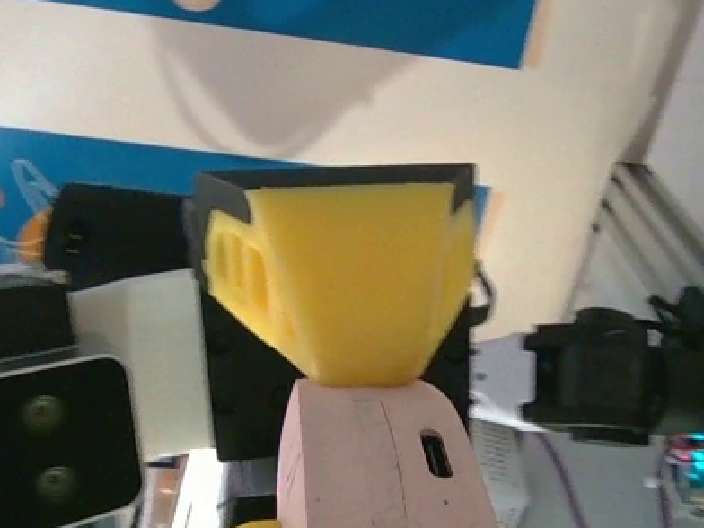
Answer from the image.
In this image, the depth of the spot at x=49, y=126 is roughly 0.710 meters.
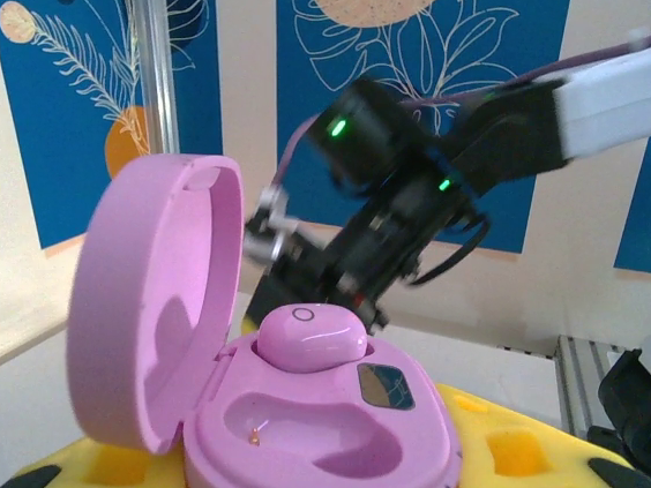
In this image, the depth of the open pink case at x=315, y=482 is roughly 0.054 meters.
